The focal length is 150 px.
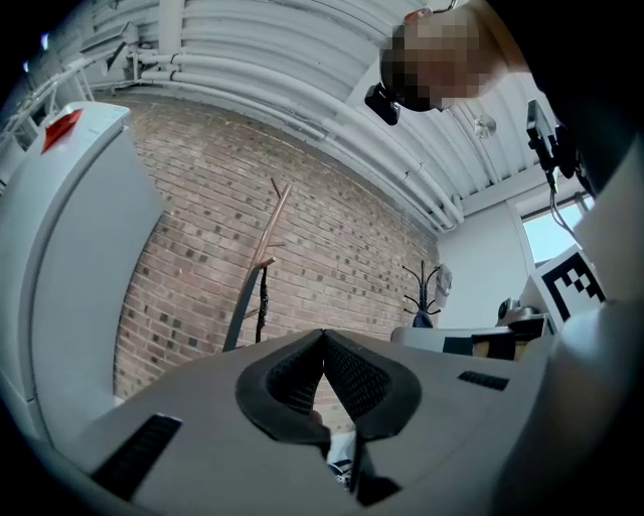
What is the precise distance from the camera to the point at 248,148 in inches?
35.70

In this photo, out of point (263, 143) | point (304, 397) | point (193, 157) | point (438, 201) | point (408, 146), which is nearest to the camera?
point (304, 397)

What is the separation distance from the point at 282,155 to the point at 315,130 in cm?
36.4

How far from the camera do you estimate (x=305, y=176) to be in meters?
1.070

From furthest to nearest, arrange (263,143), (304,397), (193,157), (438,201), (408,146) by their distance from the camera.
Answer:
1. (438,201)
2. (408,146)
3. (263,143)
4. (193,157)
5. (304,397)

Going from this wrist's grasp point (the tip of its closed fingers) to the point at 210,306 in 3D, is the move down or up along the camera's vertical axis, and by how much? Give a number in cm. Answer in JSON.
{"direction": "down", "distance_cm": 19.1}

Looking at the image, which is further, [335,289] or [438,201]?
[438,201]

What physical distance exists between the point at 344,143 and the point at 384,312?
147.4cm

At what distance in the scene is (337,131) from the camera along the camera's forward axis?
1002 millimetres

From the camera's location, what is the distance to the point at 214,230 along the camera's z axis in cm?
71.2

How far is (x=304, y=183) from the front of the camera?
3.444ft

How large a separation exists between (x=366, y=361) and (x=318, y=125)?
154.5 centimetres

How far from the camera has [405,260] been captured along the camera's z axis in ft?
4.474

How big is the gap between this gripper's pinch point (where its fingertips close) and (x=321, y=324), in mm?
825

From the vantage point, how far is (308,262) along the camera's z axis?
3.007 feet

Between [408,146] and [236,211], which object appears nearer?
[236,211]

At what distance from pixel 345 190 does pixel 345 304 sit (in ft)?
3.004

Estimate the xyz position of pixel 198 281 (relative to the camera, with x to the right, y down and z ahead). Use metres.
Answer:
(-0.607, 0.123, 0.625)

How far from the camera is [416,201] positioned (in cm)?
149.5

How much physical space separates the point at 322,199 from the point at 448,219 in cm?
159.6

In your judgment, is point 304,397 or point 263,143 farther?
point 263,143

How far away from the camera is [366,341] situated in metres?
0.088

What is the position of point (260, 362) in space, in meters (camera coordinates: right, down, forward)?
(-0.030, 0.051, 0.062)

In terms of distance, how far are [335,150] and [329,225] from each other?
2.618ft

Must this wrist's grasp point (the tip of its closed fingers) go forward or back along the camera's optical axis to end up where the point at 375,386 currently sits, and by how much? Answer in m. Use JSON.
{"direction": "back", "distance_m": 0.055}

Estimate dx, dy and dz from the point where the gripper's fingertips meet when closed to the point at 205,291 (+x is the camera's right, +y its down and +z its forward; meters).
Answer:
(-0.577, 0.118, 0.521)

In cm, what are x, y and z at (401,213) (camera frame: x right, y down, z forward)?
(90.2, -49.2, 156.0)
